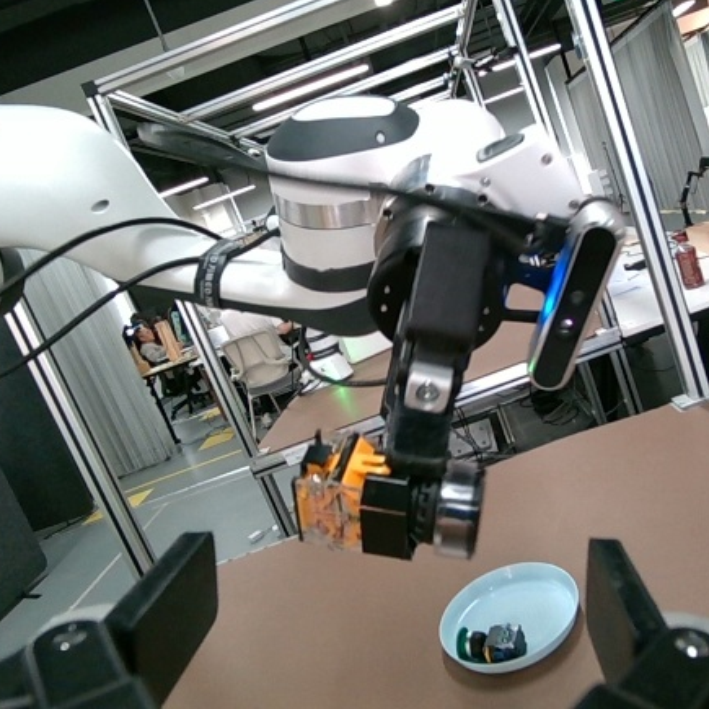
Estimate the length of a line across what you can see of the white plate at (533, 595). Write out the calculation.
Physical span ~ 18.2 cm
Edge pixels: (444, 651), (576, 585)
Span in pixels = sqrt((576 - 444)**2 + (651 - 585)**2) = 148 px
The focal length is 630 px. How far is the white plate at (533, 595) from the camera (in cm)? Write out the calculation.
Distance from the camera = focal length * physical span / span in pixels = 630 * 18.2 / 148 = 77.5 cm
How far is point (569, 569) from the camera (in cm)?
87.1
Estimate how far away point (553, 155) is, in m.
0.376
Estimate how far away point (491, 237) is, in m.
0.367
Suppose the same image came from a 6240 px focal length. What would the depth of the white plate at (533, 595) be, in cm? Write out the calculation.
Distance from the camera = focal length * physical span / span in pixels = 6240 * 18.2 / 148 = 767.4 cm
